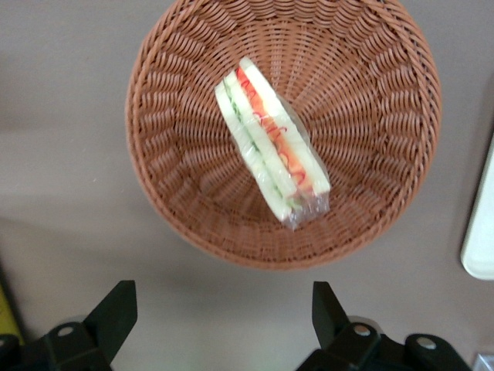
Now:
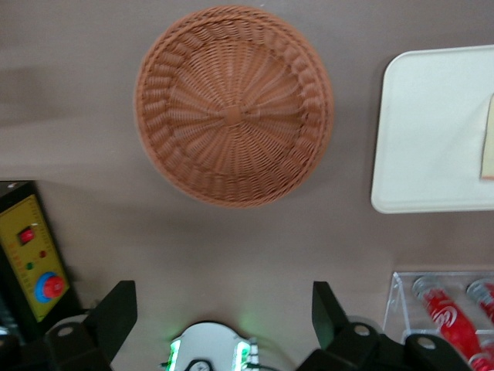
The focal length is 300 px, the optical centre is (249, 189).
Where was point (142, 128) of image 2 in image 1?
[137, 150]
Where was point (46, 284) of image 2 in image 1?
out of view
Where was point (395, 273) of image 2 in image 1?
[480, 357]
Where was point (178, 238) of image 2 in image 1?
[182, 299]
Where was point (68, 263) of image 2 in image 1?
[26, 325]
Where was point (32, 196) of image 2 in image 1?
out of view
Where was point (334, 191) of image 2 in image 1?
[408, 245]
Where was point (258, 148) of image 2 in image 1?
hidden
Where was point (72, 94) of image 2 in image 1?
[37, 96]
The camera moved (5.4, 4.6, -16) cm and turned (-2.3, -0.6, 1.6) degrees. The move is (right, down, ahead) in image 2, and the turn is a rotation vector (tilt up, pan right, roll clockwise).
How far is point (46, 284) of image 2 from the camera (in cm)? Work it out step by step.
Match in image 1: out of view, so can't triangulate
Depth ≈ 58.5 cm
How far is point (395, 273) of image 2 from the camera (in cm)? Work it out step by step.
Match in image 1: (480, 357)
Lens distortion: small
Corrected for the turn = (480, 357) rotated by (2.3, 0.6, -1.6) degrees = (485, 336)
Disparity in x = 485 - 395 = 90 px
Pixels from centre = 485 - 249 = 236 px
Depth = (focal length * move right - pixels from centre * move ahead) / disparity = (300 * 5.4 - 236 * (-16)) / 90 = (1620 - (-3776)) / 90 = 5396 / 90 = 60.0 cm
